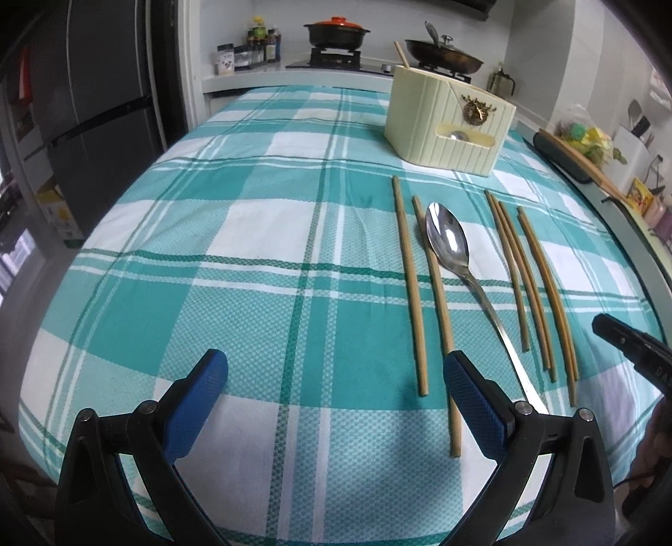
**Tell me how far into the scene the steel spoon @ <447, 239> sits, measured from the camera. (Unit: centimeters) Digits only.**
19

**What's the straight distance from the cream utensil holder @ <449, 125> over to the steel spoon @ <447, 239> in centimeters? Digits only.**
18

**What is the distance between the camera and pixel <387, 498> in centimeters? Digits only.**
9

